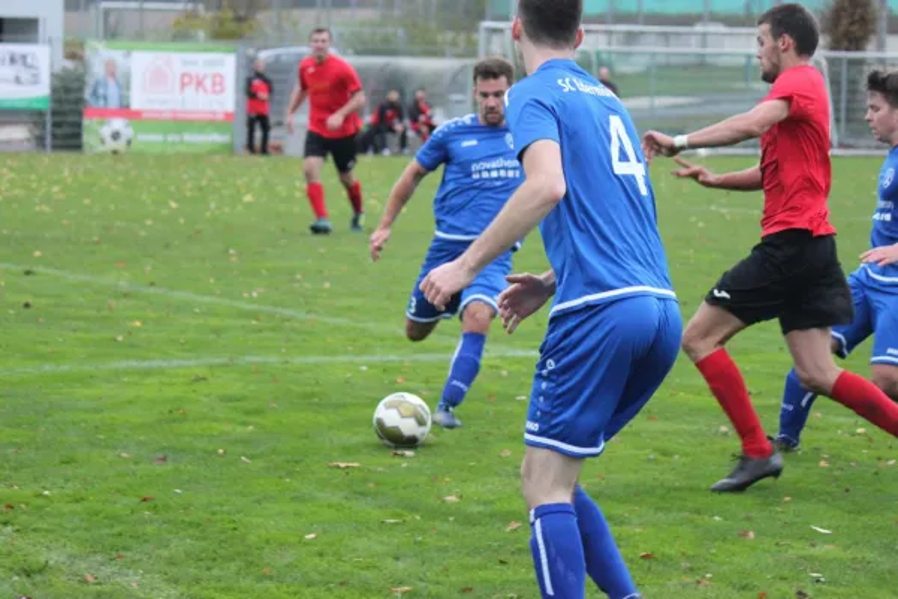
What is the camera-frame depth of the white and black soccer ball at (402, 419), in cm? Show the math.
Edges: (372, 419), (432, 419)
Physical span parallel to the image plane ≈ 28.7 cm
Span in the image = 432 - 372 = 60 px
Focal length ≈ 2990 px
Depth = focal length * physical span / span in the image = 2990 * 28.7 / 60 = 1430.2 cm
